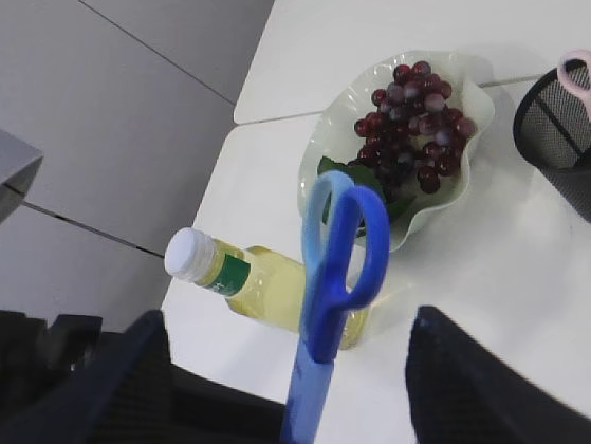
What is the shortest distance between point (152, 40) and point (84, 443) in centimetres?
118.9

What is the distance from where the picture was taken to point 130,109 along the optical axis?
43.83 inches

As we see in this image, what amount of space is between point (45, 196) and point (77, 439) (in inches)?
41.31

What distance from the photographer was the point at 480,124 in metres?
0.462

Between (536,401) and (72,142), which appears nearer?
(536,401)

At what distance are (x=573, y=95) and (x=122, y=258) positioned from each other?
0.962 m

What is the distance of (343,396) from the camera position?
19.52 inches

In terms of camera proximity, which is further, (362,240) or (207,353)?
(207,353)

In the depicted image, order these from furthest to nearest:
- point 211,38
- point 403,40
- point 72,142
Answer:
point 211,38, point 72,142, point 403,40

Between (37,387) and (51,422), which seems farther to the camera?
(37,387)

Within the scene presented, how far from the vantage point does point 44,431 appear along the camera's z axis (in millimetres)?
72

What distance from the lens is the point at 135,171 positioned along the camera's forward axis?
113.1cm

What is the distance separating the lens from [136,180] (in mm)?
1134

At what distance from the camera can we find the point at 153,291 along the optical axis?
1180mm

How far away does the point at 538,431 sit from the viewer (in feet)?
0.236

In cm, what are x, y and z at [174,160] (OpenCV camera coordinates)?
(-27.8, -14.3, 119.4)

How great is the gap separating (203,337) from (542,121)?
19.33 inches

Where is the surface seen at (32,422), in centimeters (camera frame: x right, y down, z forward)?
(-3.7, 2.8, 7.4)

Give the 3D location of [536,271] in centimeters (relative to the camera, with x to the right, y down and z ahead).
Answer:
(18.9, 3.8, 41.1)

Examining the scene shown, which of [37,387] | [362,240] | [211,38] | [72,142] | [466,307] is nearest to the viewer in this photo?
[37,387]

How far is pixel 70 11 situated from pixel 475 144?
89.0 cm

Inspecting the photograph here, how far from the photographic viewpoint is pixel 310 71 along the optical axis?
0.754m

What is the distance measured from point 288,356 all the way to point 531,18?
1.390 feet
